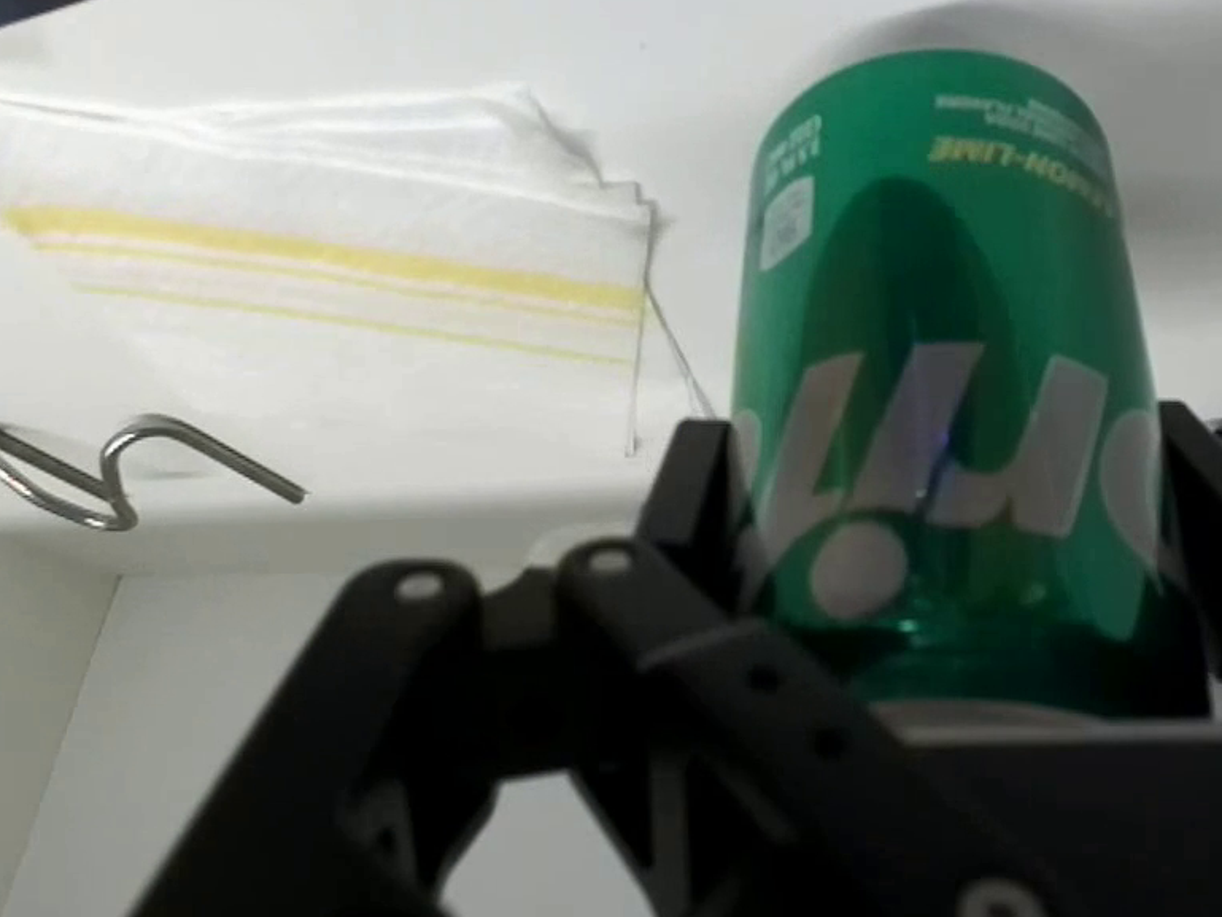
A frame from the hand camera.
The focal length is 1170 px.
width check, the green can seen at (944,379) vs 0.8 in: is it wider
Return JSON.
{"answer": true}
